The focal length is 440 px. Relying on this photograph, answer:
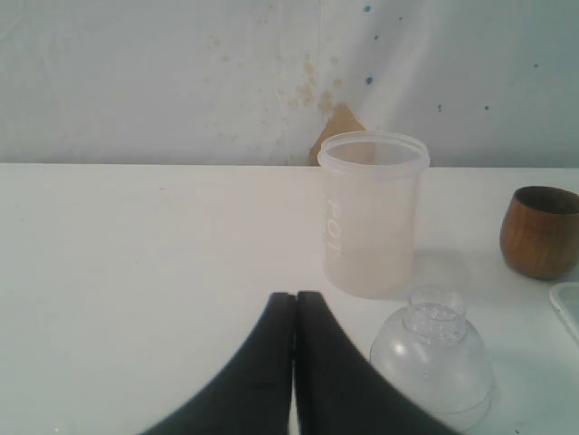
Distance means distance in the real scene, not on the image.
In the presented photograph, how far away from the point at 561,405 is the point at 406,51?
516 millimetres

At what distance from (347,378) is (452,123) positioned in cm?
71.4

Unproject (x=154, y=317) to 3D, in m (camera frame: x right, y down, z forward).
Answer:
(-0.124, 0.111, 0.413)

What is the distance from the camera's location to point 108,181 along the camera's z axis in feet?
2.284

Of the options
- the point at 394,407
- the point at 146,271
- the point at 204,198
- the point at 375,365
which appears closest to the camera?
the point at 394,407

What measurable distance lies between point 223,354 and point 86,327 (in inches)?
5.19

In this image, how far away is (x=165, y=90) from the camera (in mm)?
732

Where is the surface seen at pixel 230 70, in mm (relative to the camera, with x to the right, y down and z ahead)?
(-93, -202, 711)

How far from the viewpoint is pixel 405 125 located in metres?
0.732

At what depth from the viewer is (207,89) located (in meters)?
0.727

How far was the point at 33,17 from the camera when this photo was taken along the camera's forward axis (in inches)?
27.30

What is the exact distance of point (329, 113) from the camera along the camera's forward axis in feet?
2.399

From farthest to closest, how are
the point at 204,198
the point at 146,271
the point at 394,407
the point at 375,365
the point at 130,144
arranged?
the point at 130,144 > the point at 204,198 > the point at 146,271 > the point at 375,365 > the point at 394,407

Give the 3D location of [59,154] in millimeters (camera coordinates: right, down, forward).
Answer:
(-406, -76, 797)

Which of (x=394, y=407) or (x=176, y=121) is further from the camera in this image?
(x=176, y=121)

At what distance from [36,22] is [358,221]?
2.027 feet

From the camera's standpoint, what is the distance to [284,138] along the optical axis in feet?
2.479

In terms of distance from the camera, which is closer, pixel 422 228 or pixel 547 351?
pixel 547 351

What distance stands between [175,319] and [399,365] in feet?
0.678

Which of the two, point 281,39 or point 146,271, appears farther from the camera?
point 281,39

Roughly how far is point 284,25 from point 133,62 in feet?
0.813

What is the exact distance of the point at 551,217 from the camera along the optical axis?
0.412m

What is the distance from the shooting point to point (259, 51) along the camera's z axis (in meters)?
0.696
